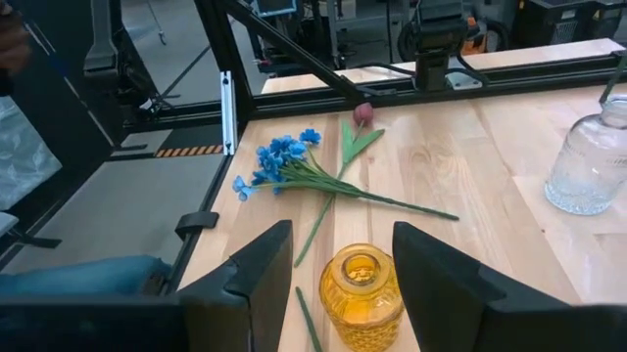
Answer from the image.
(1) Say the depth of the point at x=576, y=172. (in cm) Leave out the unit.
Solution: 33
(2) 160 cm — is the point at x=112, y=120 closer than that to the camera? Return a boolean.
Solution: False
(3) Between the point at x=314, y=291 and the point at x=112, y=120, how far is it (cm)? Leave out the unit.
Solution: 257
